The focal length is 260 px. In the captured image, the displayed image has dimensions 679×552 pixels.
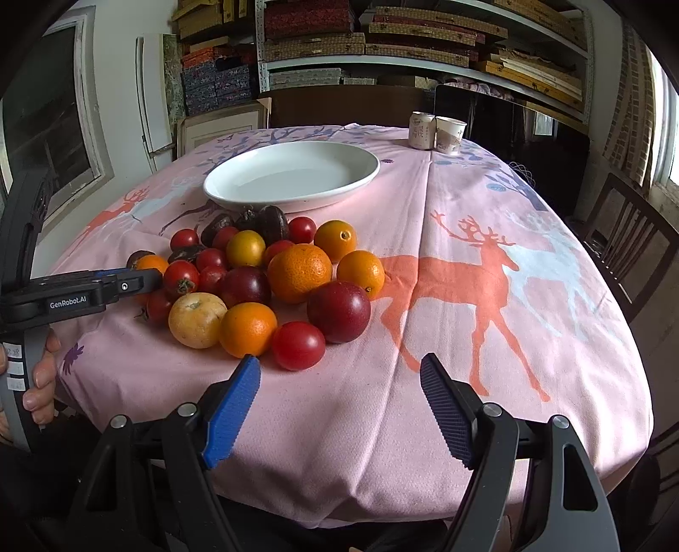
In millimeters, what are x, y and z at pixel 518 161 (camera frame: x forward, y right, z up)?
(1018, 929, 675)

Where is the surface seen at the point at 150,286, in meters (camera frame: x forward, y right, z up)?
(0.169, -0.152, 0.002)

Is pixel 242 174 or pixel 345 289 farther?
pixel 242 174

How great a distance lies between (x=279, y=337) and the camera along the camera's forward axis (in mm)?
145

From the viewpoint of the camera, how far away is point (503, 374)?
5.60 inches

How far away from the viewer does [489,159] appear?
1.587 feet

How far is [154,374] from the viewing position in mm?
139

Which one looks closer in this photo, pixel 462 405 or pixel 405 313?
pixel 462 405

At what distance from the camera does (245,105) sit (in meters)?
1.130

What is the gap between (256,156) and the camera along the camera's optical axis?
410 mm

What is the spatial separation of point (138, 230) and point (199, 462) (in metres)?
0.396

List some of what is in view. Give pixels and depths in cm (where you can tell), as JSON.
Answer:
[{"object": "paper cup", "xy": [450, 133], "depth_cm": 48.0}, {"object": "wooden chair", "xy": [628, 237]}, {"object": "can", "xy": [420, 129], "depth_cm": 50.4}, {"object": "red tomato", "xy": [297, 344], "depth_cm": 14.3}]

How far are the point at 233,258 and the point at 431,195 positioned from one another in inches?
10.72

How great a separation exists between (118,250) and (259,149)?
30.1cm

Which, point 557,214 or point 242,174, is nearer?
point 242,174

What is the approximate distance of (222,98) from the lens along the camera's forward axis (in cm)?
118.7

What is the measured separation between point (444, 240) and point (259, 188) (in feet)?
0.890

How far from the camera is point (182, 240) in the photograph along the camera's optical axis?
0.776 feet
